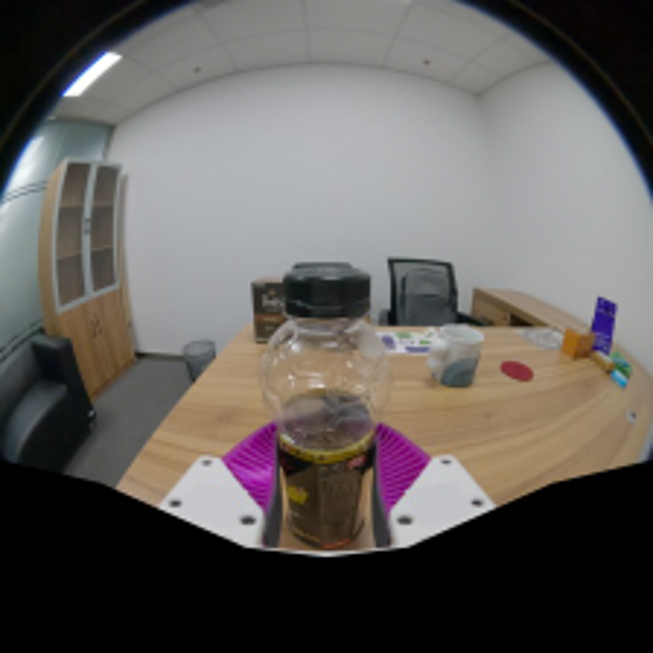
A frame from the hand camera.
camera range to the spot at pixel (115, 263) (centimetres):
162
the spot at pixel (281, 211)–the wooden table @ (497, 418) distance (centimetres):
172
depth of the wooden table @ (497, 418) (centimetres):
32
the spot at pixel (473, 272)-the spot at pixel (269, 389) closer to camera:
spot at pixel (269, 389)
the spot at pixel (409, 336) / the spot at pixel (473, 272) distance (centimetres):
153
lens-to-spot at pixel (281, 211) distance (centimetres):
163
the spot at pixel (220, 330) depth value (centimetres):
191
